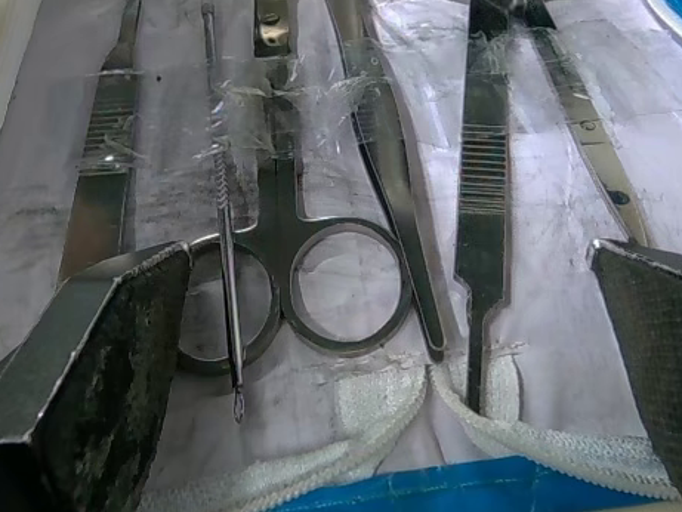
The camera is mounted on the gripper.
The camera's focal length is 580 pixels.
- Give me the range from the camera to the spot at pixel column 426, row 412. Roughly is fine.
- 9 centimetres
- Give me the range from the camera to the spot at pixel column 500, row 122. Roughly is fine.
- 12 centimetres
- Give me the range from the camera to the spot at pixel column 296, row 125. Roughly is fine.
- 12 centimetres
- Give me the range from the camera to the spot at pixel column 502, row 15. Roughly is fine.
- 14 centimetres
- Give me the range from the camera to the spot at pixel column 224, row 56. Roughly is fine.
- 13 centimetres
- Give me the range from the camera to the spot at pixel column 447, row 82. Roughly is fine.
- 12 centimetres
